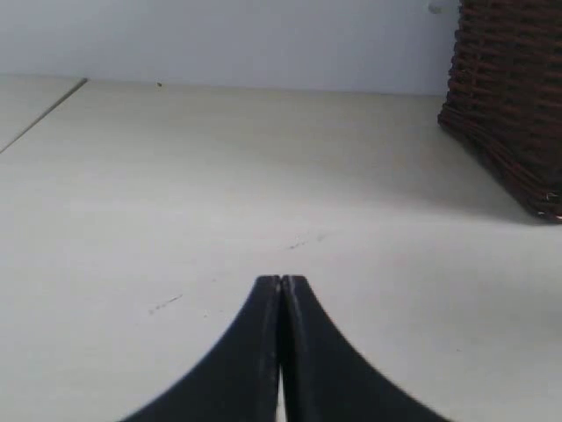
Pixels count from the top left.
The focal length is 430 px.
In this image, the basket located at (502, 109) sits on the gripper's right.
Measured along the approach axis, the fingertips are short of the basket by 34.9 centimetres.
